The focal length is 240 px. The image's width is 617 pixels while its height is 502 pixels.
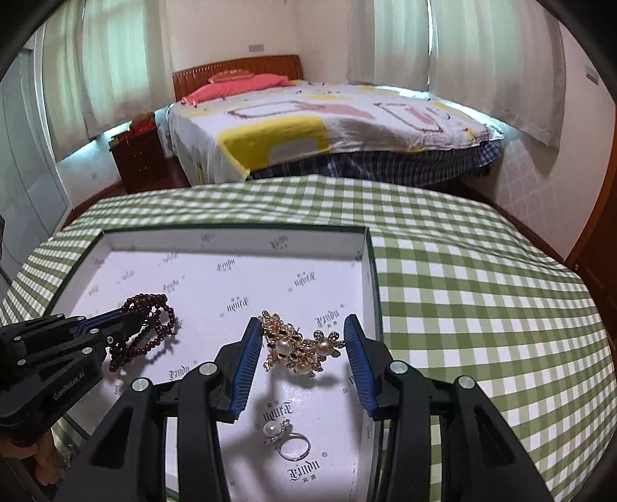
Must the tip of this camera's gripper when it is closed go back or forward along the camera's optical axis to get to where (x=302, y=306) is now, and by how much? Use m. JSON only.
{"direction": "forward", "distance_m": 0.050}

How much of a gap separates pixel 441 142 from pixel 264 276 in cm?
77.8

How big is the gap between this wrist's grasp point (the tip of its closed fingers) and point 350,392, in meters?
0.052

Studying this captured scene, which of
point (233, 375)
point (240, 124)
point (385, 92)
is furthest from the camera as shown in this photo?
point (385, 92)

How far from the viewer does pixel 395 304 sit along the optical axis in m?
0.178

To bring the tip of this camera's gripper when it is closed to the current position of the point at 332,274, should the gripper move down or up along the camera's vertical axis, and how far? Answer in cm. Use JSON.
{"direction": "up", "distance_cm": 2.9}

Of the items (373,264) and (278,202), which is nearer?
(373,264)

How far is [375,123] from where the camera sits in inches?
18.76

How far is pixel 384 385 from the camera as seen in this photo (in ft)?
0.225

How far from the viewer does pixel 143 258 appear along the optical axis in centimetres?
23.1

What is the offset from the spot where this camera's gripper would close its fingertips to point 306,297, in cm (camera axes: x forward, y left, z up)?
(5.6, -0.3, 1.1)

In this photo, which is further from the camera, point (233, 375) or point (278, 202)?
point (278, 202)

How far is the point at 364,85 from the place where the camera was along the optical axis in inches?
54.79

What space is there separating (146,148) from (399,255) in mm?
2119

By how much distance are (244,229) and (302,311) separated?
0.090 metres

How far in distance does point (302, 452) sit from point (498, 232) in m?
0.374

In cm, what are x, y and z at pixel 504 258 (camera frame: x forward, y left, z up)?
(20.6, -24.3, 0.8)

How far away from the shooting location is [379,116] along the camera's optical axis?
0.537 metres

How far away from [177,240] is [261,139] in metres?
0.258

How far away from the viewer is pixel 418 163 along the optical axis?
24.21 inches

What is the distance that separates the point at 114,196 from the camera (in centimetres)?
162.4

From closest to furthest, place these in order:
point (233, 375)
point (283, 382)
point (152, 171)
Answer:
point (233, 375), point (283, 382), point (152, 171)

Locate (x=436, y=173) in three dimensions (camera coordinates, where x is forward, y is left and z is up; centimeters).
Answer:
(71.4, -49.3, 33.4)

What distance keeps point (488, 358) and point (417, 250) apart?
123mm

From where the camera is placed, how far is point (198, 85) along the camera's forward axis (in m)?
1.573

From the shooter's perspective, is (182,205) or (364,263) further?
(182,205)

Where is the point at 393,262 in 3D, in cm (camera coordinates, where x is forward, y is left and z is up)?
(20.4, -8.4, 0.3)
